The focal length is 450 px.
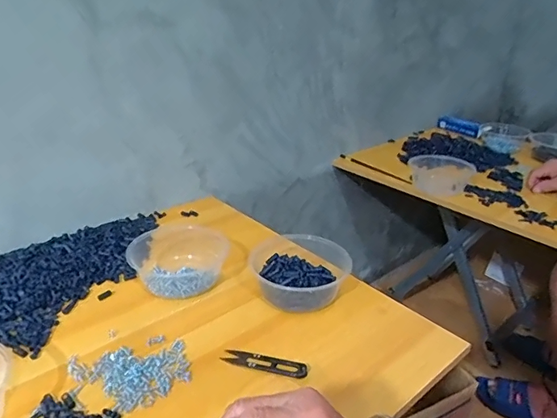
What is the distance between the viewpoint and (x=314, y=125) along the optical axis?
3.362 feet

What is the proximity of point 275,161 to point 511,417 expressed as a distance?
75.0 centimetres

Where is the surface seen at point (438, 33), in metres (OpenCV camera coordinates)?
(0.421, -0.460, 1.175)

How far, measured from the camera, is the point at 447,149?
1.050m

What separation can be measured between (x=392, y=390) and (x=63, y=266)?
1.563 feet

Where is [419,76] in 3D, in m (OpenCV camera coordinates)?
(0.363, -0.340, 1.152)

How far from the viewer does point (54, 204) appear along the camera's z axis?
0.724m

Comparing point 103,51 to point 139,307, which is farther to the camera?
point 103,51

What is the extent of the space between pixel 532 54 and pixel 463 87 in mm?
194

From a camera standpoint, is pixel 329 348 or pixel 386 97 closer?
pixel 329 348

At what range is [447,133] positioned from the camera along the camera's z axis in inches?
46.45

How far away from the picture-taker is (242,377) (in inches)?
19.54

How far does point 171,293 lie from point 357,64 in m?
0.694

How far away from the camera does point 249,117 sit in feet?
2.958

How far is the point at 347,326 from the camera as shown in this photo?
0.561 meters

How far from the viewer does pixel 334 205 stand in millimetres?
1172

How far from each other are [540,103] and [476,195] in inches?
21.02

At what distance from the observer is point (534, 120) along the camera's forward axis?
4.195 feet

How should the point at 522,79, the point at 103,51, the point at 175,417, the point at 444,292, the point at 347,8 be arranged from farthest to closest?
the point at 444,292
the point at 522,79
the point at 347,8
the point at 103,51
the point at 175,417

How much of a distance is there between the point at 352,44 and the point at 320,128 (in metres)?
0.195

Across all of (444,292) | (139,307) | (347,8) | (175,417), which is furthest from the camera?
(444,292)

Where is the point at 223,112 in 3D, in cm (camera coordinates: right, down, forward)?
(-10.3, -18.3, 85.3)

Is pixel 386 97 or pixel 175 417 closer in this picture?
pixel 175 417
